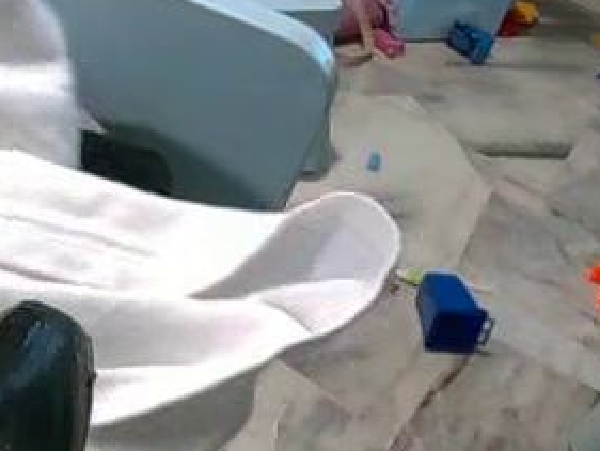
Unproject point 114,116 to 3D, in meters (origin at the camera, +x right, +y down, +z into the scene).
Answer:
(-0.106, -0.061, 0.498)

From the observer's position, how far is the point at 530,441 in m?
1.111

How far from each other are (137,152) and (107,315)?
186 mm

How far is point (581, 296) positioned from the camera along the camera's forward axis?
1341 mm

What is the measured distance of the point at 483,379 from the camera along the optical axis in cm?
117.2

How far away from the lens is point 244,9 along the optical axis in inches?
18.51

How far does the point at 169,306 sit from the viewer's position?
222mm

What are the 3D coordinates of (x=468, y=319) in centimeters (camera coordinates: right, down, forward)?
(22.5, 12.7, 116.1)

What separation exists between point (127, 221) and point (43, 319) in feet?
0.499

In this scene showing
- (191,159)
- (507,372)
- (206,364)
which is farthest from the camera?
(507,372)

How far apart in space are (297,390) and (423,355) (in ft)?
0.641

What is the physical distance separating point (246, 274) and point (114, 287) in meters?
0.036

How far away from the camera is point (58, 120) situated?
27.9cm

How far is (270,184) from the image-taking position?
503 mm

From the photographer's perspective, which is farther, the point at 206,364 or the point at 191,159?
the point at 191,159

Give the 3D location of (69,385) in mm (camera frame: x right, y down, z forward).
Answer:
(-25, 17, 91)

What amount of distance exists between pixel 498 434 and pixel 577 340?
23.8 cm

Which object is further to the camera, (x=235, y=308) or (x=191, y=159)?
(x=191, y=159)

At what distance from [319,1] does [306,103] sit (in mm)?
819

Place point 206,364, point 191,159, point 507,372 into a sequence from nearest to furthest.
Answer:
point 206,364 < point 191,159 < point 507,372

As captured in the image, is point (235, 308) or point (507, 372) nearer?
point (235, 308)

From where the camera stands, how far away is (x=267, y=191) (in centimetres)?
50.5

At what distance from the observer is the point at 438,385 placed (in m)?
1.146
